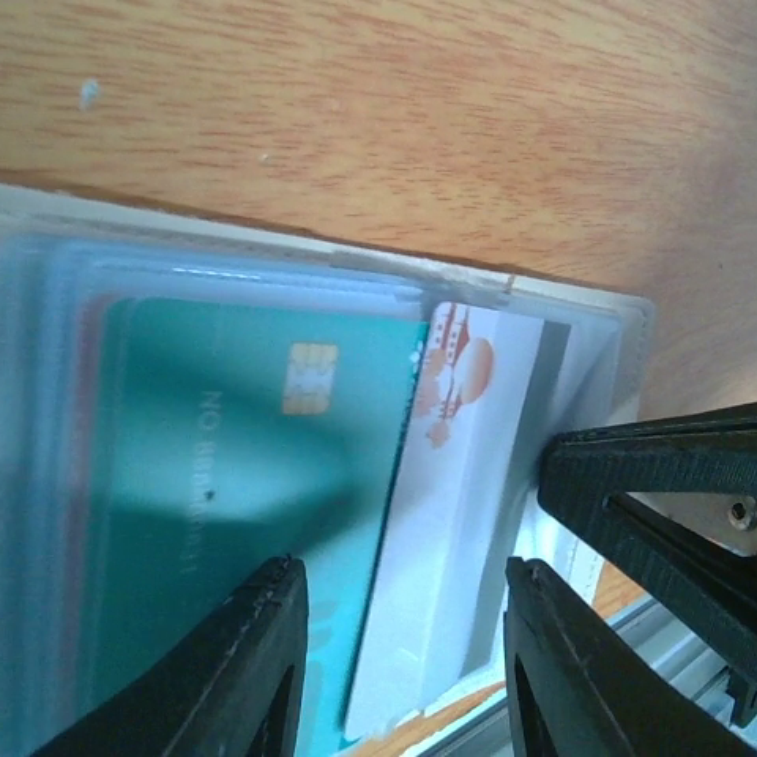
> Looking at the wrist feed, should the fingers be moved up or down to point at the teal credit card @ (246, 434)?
up
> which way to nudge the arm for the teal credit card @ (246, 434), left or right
left
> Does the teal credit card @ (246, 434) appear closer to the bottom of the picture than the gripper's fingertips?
no
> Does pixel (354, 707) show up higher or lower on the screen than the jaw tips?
lower
